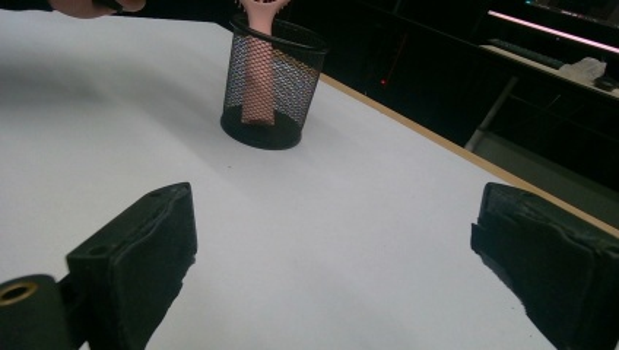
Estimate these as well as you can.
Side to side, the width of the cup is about 3.1 inches.
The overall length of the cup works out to 4.9 inches.
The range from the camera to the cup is 10.4 inches.
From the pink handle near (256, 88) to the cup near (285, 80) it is 1.0 inches.
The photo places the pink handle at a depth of 10.5 inches.
